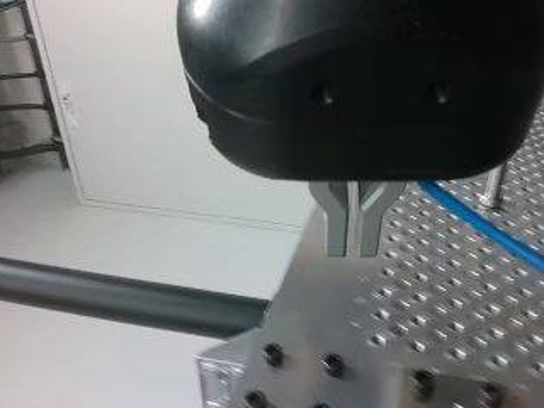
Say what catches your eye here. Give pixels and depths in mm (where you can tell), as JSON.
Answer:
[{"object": "upright post", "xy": [493, 182], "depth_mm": 378}, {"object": "cable", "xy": [543, 264]}]

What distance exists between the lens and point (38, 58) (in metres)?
1.796

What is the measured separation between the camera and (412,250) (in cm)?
33.6

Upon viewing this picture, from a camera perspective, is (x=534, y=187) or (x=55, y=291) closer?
(x=55, y=291)

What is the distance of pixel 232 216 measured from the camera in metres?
1.649

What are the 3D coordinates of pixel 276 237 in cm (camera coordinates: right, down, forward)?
(1.3, 10.2, 159.0)

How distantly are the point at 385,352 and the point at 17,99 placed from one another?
76.90 inches

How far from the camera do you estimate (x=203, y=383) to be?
0.940ft

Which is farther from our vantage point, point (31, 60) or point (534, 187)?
point (31, 60)

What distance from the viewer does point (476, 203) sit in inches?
15.37

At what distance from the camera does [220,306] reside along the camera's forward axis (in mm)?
336

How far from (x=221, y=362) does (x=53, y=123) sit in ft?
6.006

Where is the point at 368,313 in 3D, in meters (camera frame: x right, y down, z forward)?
(0.053, 0.061, 0.283)

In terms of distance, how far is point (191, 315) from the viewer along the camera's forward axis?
33.7 cm

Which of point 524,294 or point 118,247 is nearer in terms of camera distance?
point 524,294

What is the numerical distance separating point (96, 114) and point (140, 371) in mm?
812

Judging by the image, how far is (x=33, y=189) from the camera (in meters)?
1.900

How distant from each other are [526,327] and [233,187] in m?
1.353
